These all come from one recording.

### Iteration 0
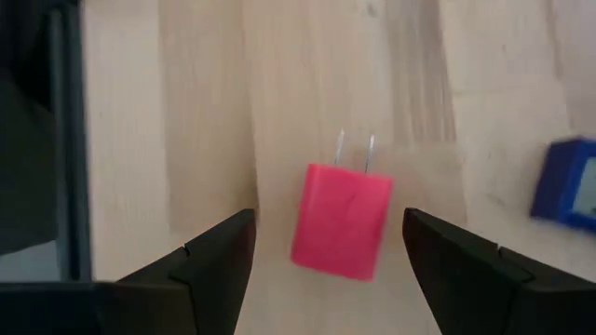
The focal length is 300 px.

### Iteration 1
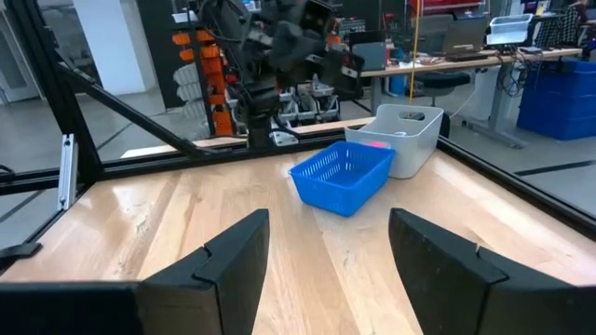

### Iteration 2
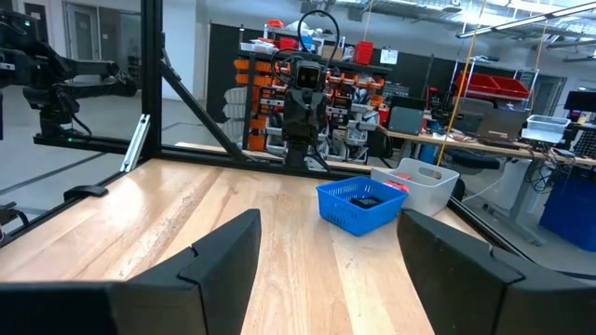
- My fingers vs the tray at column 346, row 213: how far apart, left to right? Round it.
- Should be 7 cm to the right.
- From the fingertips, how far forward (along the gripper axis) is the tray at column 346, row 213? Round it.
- 35 cm along the approach axis.
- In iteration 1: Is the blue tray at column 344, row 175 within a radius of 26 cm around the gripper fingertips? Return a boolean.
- False
